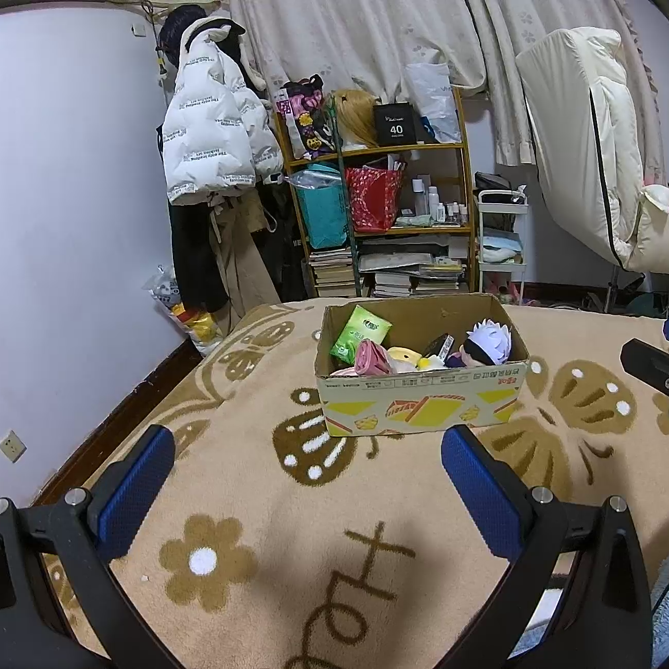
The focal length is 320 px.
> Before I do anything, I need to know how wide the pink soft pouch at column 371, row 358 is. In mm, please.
About 33mm, judging by the image.
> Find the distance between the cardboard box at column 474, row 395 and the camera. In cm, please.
That's 32.0cm.
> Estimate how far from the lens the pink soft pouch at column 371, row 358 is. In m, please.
Roughly 0.321m from the viewpoint.
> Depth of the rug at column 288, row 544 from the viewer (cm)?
It's about 27.8cm away.
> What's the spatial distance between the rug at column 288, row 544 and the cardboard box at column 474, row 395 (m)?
Estimated: 0.259m.
